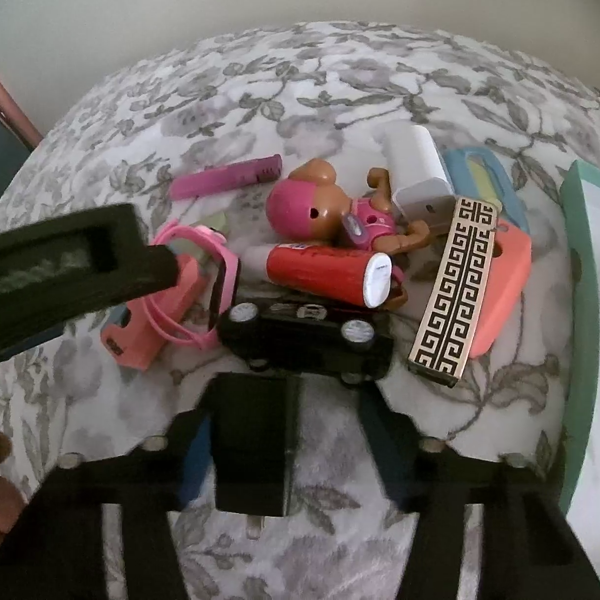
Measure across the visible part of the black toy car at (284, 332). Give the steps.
Physical size ≈ 6.4 cm
Edges: (220, 323), (393, 349)
Size in pixels = sqrt((393 - 220)^2 + (349 - 323)^2) = 175 px
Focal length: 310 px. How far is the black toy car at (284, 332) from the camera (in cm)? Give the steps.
Distance from the camera = focal length * physical size / size in pixels = 310 * 6.4 / 175 = 11.3 cm
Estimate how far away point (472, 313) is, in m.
0.093
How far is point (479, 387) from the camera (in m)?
0.114
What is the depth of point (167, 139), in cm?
23.8
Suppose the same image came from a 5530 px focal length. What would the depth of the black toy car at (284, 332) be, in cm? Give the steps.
Distance from the camera = focal length * physical size / size in pixels = 5530 * 6.4 / 175 = 202.2 cm
